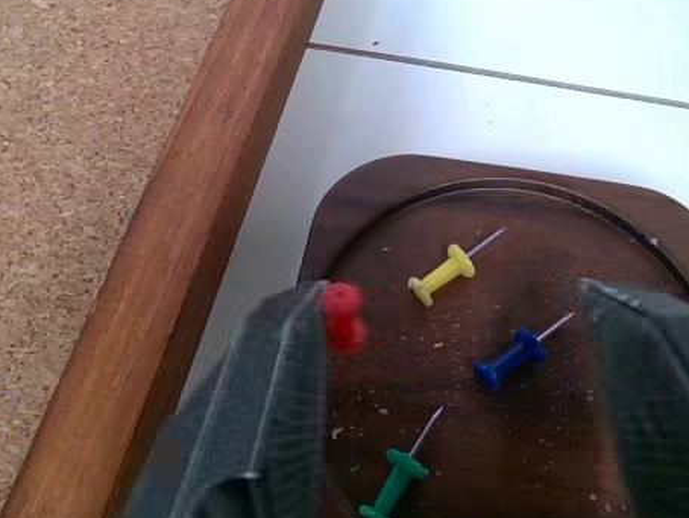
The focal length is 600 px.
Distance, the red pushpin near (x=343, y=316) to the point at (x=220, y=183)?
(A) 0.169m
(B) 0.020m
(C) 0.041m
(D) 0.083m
(C)
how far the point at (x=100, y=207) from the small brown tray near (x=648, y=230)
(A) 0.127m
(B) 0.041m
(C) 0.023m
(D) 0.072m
(A)
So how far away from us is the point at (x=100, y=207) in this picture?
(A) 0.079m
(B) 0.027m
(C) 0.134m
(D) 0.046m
(C)
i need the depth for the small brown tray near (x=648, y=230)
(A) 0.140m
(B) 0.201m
(A)
